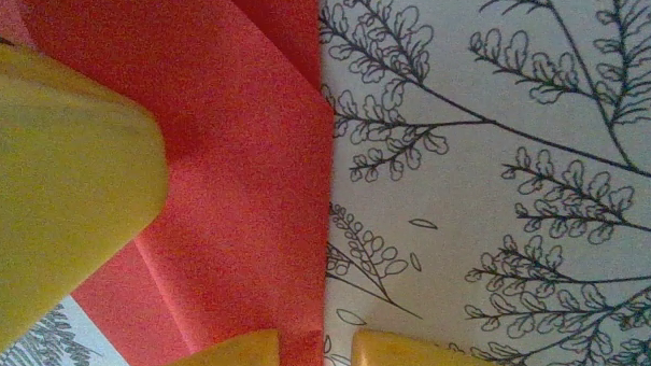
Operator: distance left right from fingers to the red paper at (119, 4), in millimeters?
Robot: 37 mm left
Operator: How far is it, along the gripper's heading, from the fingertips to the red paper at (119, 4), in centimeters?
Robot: 1.5 cm
